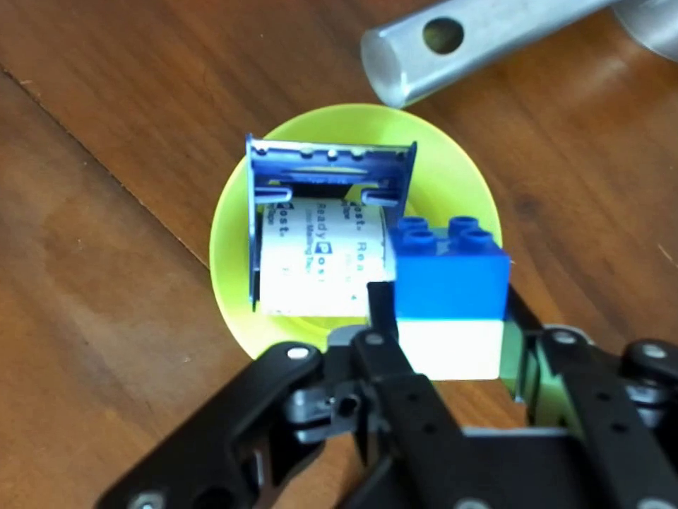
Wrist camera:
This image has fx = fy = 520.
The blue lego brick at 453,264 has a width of 31 millimetres.
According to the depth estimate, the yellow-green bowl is 236 millimetres from the camera.
